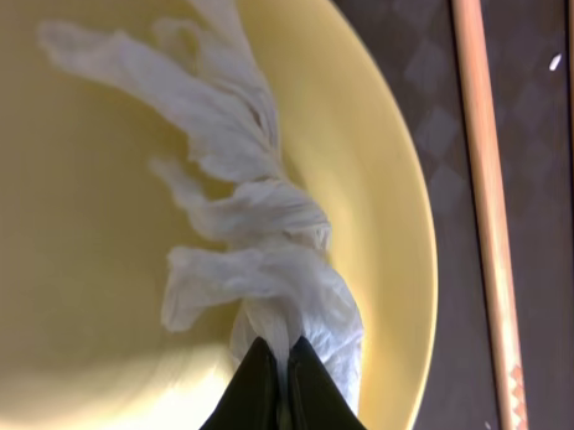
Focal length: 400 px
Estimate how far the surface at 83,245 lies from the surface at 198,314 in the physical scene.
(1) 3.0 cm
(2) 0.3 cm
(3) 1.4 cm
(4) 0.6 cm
(1) 3.0 cm
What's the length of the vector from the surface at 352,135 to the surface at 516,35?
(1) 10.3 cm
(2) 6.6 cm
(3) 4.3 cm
(2) 6.6 cm
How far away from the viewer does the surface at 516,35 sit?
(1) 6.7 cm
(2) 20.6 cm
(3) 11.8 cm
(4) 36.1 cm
(3) 11.8 cm
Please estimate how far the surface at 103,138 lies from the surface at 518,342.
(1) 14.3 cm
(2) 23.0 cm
(1) 14.3 cm
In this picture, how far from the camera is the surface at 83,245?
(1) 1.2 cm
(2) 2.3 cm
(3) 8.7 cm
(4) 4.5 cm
(3) 8.7 cm
